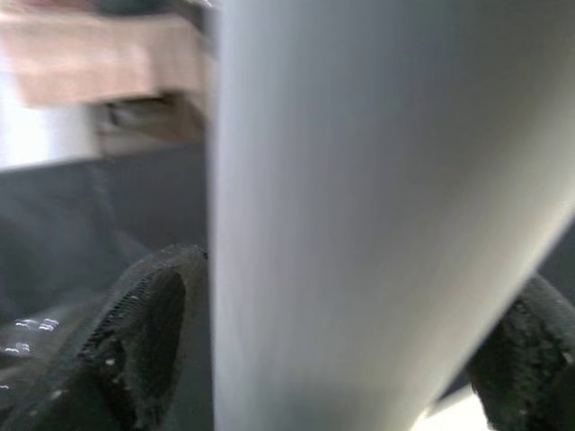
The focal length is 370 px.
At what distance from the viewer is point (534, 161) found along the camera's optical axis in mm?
47

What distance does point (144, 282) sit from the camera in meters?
0.073

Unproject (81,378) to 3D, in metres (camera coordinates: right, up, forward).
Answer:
(-0.032, -0.026, 0.056)

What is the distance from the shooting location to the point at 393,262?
5.3cm

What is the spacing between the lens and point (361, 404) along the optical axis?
0.065 m

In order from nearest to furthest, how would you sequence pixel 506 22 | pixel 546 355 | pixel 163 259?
pixel 506 22 → pixel 546 355 → pixel 163 259

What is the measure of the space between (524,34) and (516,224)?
0.081ft

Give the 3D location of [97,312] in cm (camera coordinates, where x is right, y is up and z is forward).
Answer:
(-3.5, -1.8, 6.7)

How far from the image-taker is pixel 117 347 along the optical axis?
0.201 ft

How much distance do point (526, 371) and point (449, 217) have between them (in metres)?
0.037

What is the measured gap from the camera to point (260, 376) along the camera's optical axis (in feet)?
0.222

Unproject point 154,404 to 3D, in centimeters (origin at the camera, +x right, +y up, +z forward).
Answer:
(-2.5, -3.6, 6.8)

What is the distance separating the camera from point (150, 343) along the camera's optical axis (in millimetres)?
69

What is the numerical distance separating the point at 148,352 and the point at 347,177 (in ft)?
0.162

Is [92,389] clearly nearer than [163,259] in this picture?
Yes

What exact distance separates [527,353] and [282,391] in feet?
0.142

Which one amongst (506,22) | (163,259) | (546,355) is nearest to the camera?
(506,22)

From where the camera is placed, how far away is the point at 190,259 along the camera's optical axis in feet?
0.287

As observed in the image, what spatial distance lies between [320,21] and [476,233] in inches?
1.37

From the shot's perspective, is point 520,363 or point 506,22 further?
point 520,363

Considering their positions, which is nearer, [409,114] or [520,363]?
[409,114]

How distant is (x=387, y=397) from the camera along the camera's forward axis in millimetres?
65
